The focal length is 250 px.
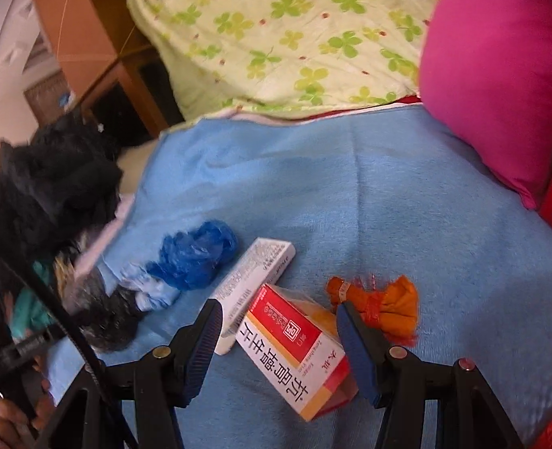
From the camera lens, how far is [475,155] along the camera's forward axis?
0.256 meters

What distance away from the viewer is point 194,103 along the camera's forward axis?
875 millimetres

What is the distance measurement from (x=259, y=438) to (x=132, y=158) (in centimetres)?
85.1

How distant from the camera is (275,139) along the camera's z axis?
0.516 meters

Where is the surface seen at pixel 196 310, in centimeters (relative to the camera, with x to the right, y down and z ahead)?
(-8.7, 9.3, 24.9)

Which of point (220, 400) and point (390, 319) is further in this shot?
point (220, 400)

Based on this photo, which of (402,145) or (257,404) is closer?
(257,404)

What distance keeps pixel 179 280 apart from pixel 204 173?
30.5 centimetres

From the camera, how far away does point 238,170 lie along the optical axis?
45.5cm

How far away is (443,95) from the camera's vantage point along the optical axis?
277mm

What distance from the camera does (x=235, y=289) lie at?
21.4cm

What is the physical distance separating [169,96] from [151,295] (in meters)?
0.908

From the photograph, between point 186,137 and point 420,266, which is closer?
point 420,266

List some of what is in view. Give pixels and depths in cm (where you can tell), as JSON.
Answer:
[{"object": "long white carton", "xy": [250, 290]}, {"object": "orange crumpled wrapper", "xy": [382, 302], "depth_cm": 14.8}]

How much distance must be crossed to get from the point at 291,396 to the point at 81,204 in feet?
2.147

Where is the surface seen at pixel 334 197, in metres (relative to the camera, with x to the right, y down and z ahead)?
(0.070, -0.033, 0.287)

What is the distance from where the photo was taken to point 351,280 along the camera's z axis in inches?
7.92

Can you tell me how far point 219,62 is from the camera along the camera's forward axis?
0.629 m
